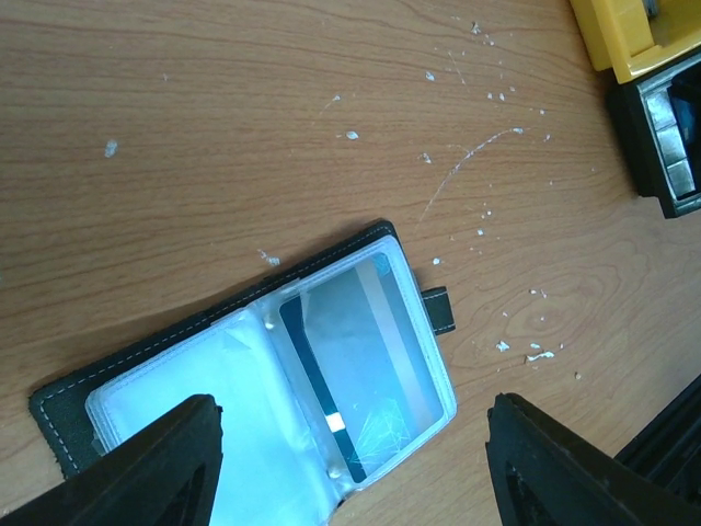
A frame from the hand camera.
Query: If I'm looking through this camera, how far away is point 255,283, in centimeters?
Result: 17.3 centimeters
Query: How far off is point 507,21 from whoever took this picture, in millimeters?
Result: 278 millimeters
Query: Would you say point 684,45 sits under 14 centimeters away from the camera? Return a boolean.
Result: false
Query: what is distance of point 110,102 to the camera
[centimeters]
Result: 14.6 centimeters
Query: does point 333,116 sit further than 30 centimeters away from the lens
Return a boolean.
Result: false
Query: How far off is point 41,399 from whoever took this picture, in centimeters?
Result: 12.9 centimeters
